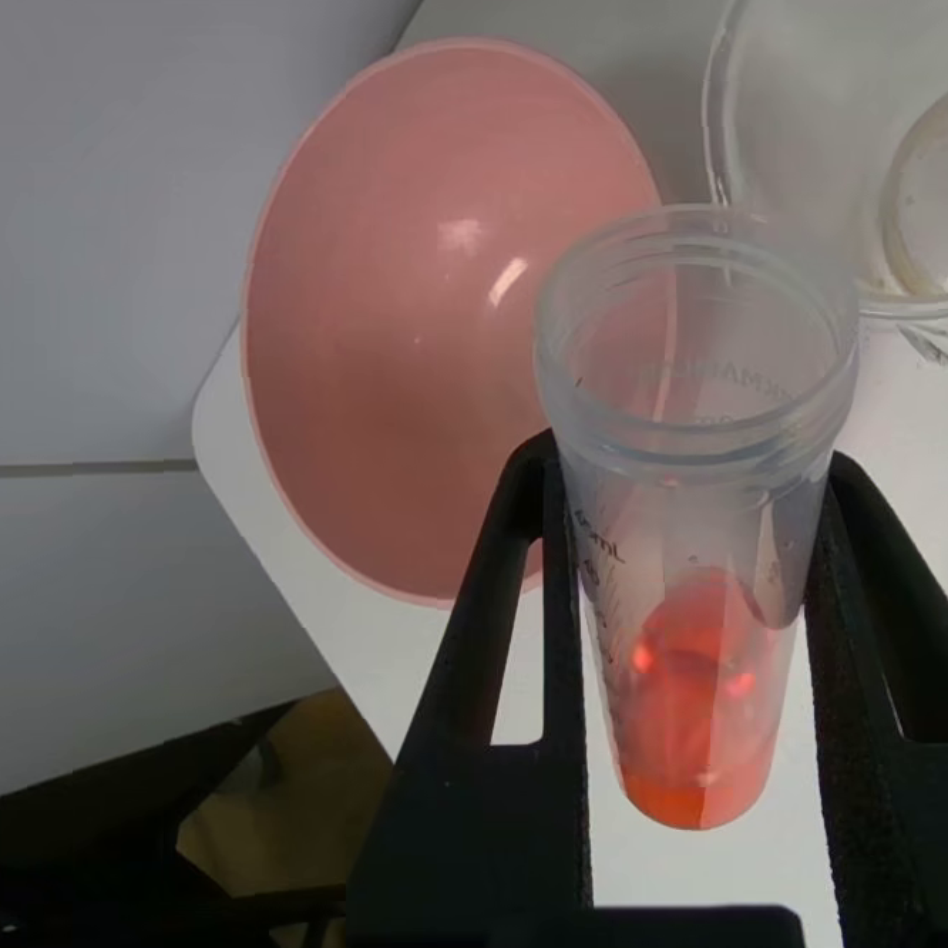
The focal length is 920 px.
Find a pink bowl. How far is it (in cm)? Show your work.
Pixel: (464, 162)
Endpoints: (301, 522), (537, 53)
Size in pixels = sqrt((537 - 301)**2 + (522 - 53)**2) = 525 px
Actual size ~ 14.8 cm
Distance = focal length * actual size / size in pixels = 920 * 14.8 / 525 = 25.9 cm
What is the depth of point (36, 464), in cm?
37.7
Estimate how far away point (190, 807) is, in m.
1.06
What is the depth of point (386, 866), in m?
0.07
